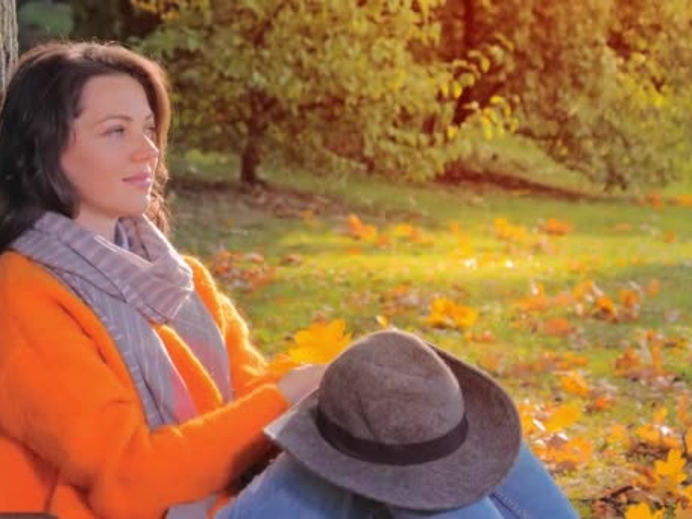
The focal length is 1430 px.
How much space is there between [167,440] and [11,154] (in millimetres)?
720

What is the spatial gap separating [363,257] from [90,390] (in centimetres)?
630

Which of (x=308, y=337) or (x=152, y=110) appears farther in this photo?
(x=308, y=337)

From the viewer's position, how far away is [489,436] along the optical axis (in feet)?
9.11

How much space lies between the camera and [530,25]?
13147mm

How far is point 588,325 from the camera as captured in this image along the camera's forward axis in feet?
23.4

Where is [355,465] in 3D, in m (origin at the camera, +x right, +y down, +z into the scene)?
(0.02, 0.38, 2.63)

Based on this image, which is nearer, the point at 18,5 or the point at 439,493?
the point at 439,493

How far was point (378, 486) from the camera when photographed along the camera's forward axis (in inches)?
102

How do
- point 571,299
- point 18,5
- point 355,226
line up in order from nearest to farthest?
point 571,299 < point 355,226 < point 18,5

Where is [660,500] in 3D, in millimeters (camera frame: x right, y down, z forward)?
(904, 691, 4129)

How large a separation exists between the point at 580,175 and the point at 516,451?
11977 millimetres

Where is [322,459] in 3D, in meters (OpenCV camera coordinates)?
(-0.04, 0.37, 2.63)

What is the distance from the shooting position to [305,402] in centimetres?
281

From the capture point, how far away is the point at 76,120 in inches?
119

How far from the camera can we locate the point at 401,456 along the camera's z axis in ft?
8.68

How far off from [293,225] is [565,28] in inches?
159

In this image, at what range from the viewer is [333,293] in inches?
303

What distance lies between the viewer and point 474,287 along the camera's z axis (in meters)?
8.14

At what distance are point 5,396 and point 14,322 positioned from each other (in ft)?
0.48

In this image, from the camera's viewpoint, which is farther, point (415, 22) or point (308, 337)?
point (415, 22)

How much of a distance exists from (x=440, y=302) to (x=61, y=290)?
4.15 m

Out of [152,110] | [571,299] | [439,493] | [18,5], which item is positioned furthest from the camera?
[18,5]
